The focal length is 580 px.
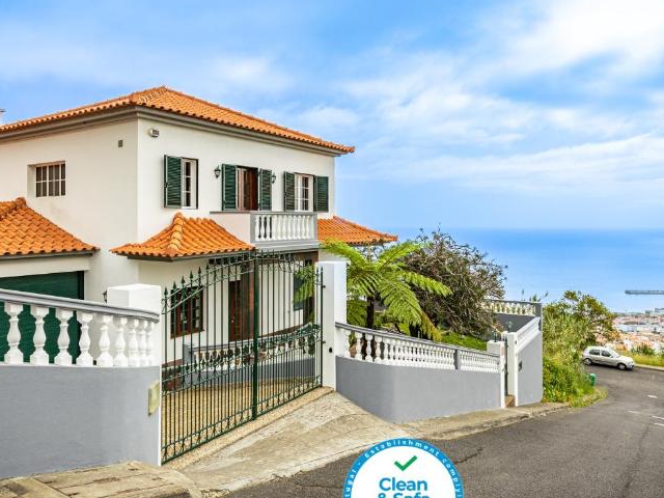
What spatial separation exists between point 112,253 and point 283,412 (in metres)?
7.23

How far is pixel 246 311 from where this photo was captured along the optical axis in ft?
49.1

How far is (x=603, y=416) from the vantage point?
16.9 m

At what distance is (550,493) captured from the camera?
6.76 metres

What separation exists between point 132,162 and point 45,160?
336 cm

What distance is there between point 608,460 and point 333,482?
5.14 metres

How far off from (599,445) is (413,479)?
261 inches

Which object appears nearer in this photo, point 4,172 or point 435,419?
point 435,419

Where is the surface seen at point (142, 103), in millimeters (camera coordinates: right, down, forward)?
(-4418, -3395, 13288)

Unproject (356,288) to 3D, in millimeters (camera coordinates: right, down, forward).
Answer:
(598, 1005, 14899)

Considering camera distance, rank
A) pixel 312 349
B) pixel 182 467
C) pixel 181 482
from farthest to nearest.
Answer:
pixel 312 349, pixel 182 467, pixel 181 482

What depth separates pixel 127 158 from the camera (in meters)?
13.8

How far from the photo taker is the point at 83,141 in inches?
571

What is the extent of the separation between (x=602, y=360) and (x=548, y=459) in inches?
1387

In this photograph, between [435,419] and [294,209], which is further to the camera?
[294,209]

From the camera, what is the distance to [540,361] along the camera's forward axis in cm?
2028

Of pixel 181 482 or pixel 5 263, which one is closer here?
pixel 181 482

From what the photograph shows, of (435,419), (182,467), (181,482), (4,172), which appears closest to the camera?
(181,482)

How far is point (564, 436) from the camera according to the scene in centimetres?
1148

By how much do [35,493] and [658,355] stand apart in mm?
48583

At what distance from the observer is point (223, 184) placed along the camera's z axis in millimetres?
16135

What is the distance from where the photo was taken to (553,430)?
40.3 ft

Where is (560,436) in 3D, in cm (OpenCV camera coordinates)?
(434, 355, 1141)
